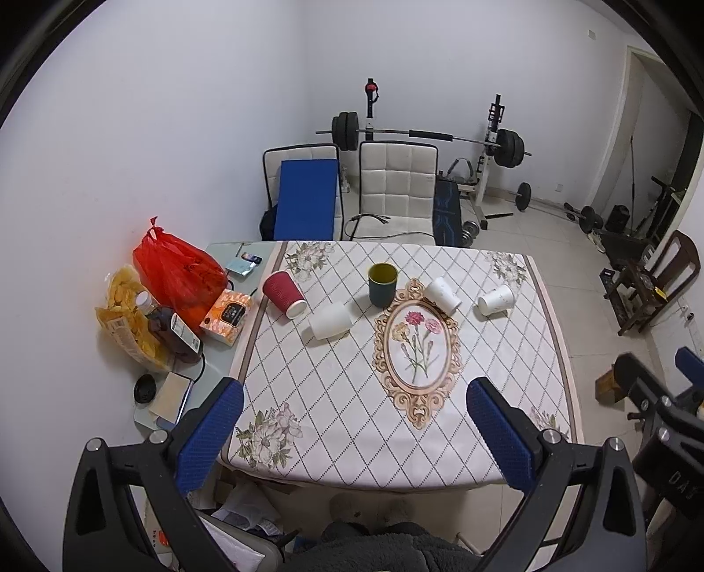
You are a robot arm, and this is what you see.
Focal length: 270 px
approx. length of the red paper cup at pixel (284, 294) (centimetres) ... 13
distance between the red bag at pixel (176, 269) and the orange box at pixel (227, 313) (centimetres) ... 18
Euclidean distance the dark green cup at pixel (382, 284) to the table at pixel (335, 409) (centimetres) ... 30
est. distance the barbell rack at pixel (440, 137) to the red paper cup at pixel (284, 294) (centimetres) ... 179
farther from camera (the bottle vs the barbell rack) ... barbell rack
